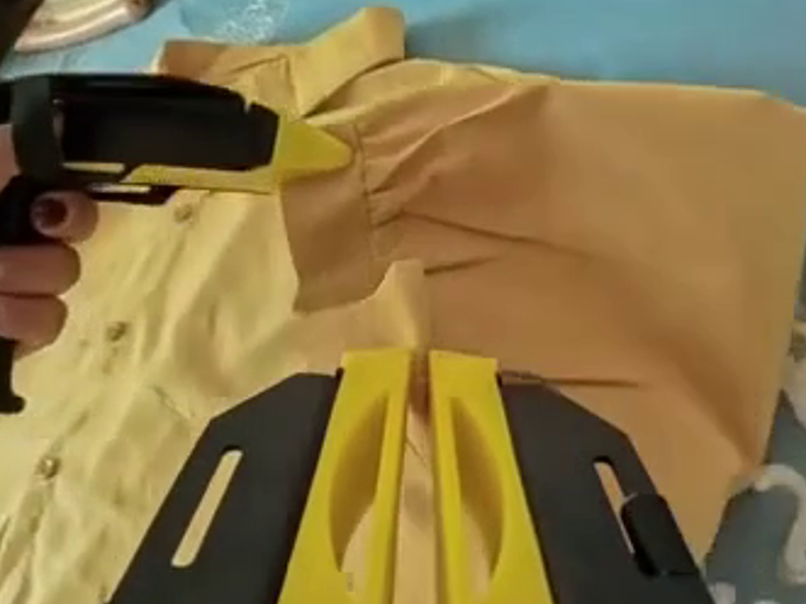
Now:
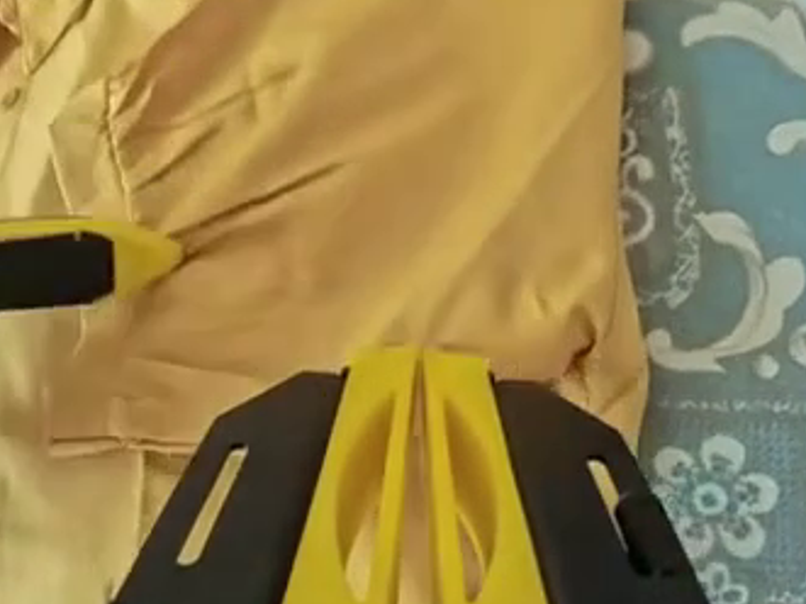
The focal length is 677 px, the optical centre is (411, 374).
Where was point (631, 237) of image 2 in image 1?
hidden
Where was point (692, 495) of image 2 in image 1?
out of view
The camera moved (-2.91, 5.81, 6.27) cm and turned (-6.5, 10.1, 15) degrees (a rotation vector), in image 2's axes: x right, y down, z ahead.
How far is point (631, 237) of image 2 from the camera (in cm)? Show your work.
Same point in image 1: hidden, so can't triangulate
Depth by eye ≈ 20.7 cm
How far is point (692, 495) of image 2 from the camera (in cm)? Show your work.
Same point in image 1: out of view, so can't triangulate
Depth by eye ≈ 18.0 cm
